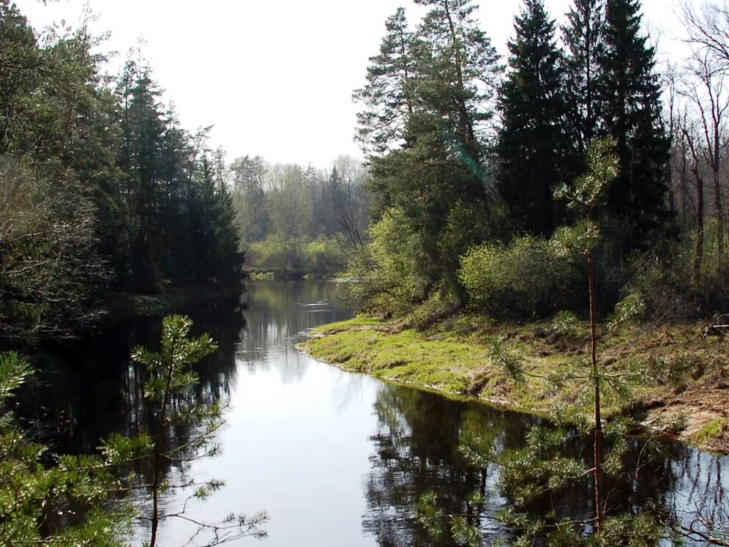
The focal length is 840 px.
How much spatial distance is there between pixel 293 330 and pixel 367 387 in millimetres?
13413

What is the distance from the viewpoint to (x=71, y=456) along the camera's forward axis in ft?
9.44

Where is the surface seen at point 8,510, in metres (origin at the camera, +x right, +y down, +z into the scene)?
(-1.05, 0.70, 2.46)

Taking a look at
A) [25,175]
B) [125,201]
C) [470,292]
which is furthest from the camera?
[125,201]

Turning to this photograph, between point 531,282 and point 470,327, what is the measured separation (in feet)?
9.02

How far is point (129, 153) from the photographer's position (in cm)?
4170

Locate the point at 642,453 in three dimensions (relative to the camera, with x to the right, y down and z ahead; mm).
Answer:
(2152, 1394, 6460)

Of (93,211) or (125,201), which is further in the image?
(125,201)

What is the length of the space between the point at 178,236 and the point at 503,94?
21675mm

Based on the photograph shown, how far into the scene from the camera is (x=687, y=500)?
40.4 ft

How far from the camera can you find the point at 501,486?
247 inches

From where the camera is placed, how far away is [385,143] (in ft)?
121

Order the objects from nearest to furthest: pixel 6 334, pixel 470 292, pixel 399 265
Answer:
pixel 6 334 < pixel 470 292 < pixel 399 265

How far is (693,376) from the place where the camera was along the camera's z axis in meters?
18.3

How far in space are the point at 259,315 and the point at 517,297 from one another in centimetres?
2009

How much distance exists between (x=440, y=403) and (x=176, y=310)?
23.1 m

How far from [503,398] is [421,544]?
848 centimetres

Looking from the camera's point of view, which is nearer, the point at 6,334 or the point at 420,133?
the point at 6,334

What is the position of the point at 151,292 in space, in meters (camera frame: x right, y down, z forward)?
(-10.51, 0.94, 41.22)

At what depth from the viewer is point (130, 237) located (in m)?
38.8

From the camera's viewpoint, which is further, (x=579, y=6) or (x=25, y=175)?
(x=579, y=6)

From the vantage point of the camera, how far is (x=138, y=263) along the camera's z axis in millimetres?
40225

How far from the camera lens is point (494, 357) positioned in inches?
244
